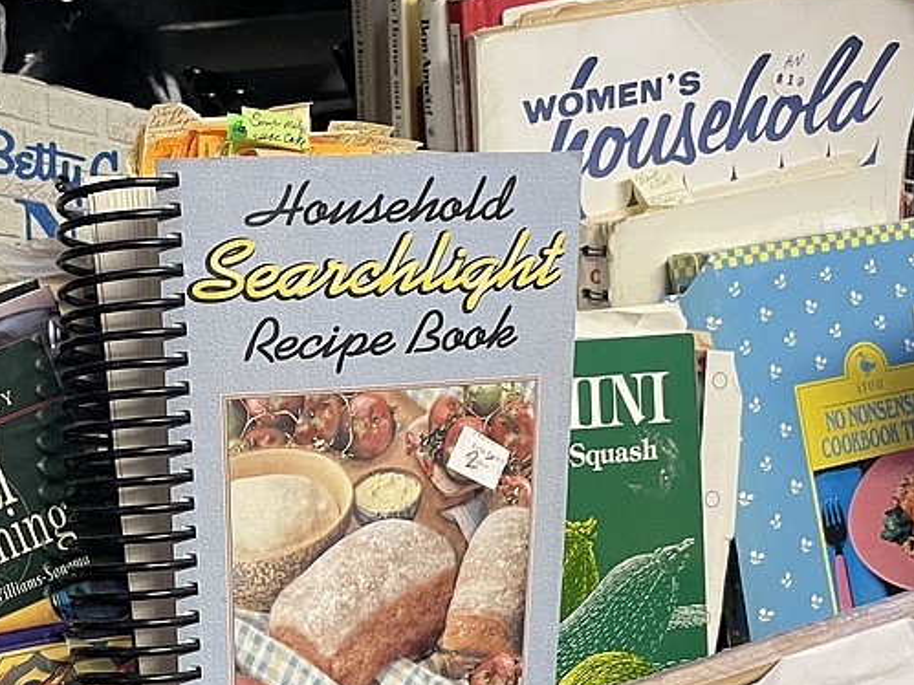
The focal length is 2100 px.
The distance from the camera to the green book cover at (632, 513) comes out to 750 mm.
The camera is separated from the spiral bound notebook at (314, 462) by 693 mm.
Going straight from the blue book cover at (861, 414) to point (707, 456) covers 78 mm.
